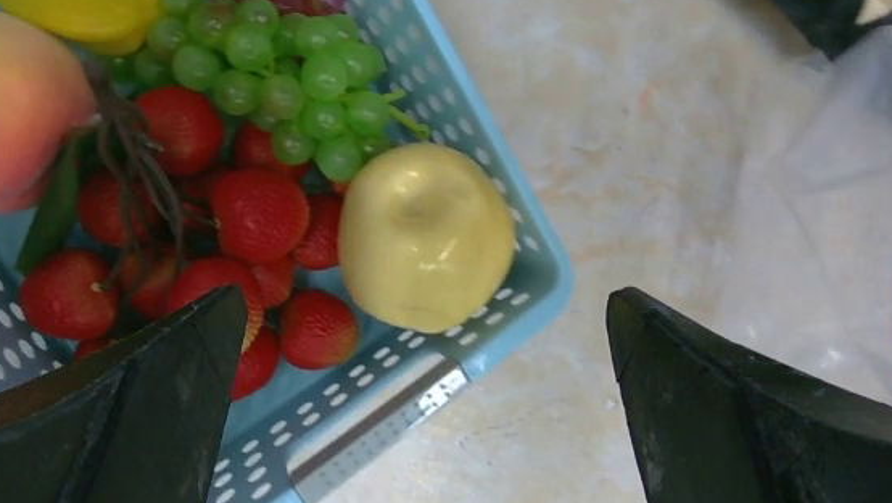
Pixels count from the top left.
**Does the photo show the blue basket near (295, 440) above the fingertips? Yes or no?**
no

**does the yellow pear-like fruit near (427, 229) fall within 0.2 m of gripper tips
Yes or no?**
yes

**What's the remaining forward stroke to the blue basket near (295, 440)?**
2.0 cm

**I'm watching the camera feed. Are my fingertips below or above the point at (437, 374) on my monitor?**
above

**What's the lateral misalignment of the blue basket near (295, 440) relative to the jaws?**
left: 5.6 cm

